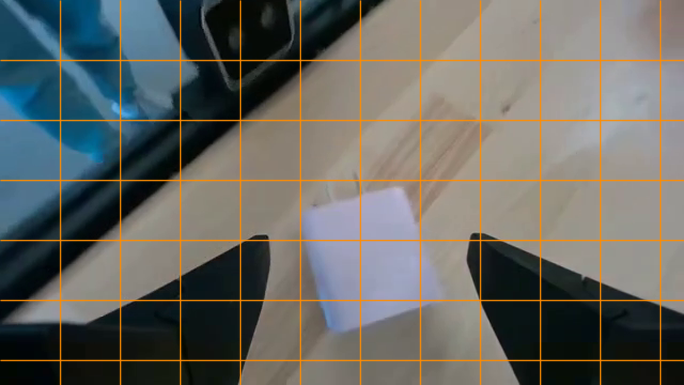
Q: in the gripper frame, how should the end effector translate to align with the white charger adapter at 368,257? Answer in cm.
Shift it 0.1 cm to the left and 0.7 cm down.
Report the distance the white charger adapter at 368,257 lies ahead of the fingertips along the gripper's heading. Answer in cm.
That'd be 0.8 cm.
